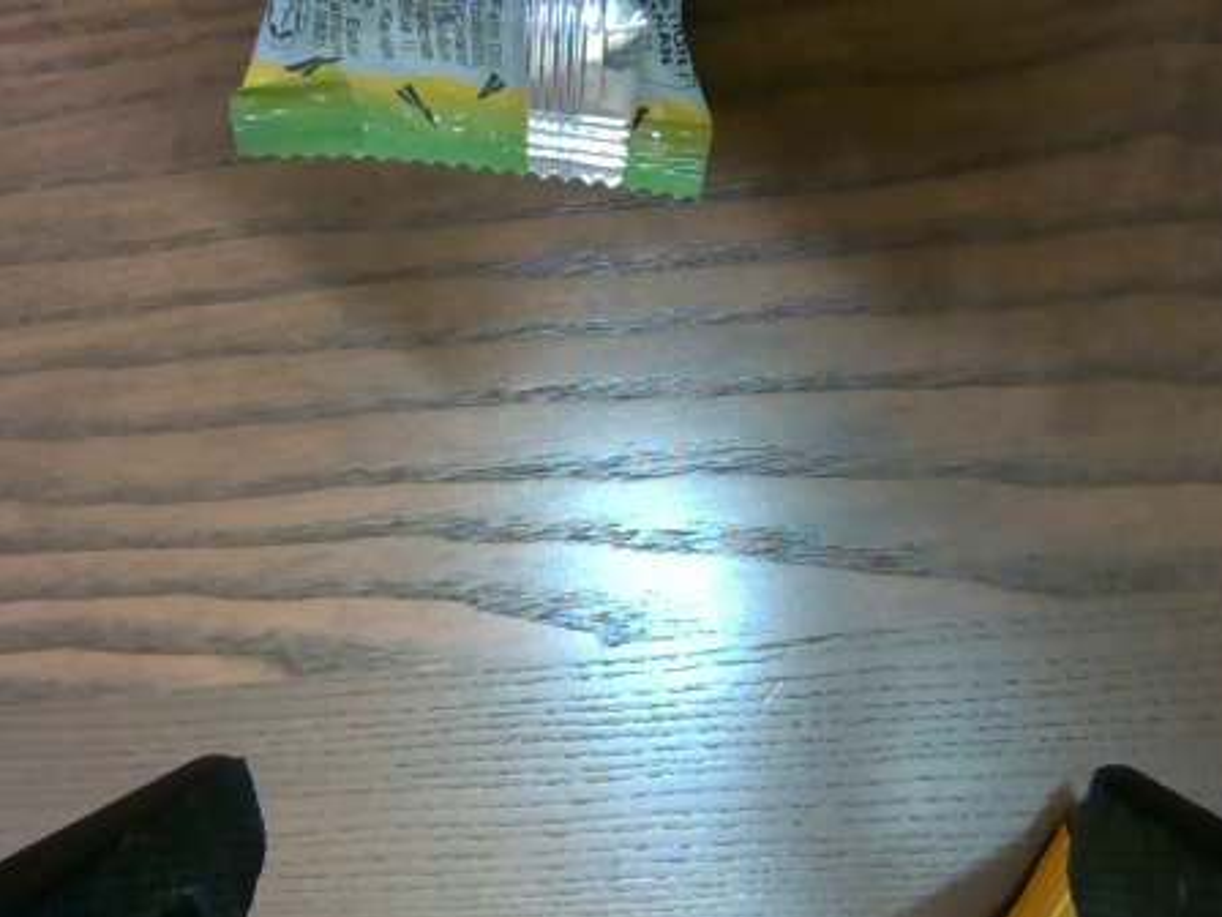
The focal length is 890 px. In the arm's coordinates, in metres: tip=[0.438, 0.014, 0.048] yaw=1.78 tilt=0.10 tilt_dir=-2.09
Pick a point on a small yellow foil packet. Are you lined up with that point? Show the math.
Small yellow foil packet: pixel (522, 85)
Going straight down, the gripper lands at: (678, 565)
Error right in the image ≈ -0.019 m
Error up in the image ≈ 0.071 m
Image right, in the arm's axes = (cos(yaw), sin(yaw)) = (cos(1.78), sin(1.78)) = (-0.208, 0.978)
Image up, in the arm's axes = (-sin(yaw), cos(yaw)) = (-0.978, -0.208)
Move = error right × image right + error up × image up = -0.019 × (-0.208, 0.978) + 0.071 × (-0.978, -0.208) = (-0.065, -0.033) m
Target = tip + move = (0.438, 0.014) + (-0.065, -0.033) = (0.373, -0.019) m
Length of the move = √((-0.065)² + (-0.033)²) = 0.073 m
Lined up (within 0.02 m)? 0.073 ≥ 0.02, so no
